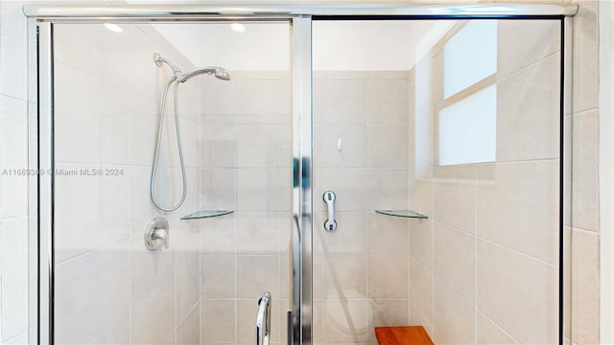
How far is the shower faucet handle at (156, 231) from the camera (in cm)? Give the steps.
Edge pixels: (156, 216), (156, 250)
Physical size: about 10.7 cm
Apparent size = 250 - 216 = 34 px
Focal length: about 330 px
Depth = focal length * physical size / apparent size = 330 * 10.7 / 34 = 103.9 cm
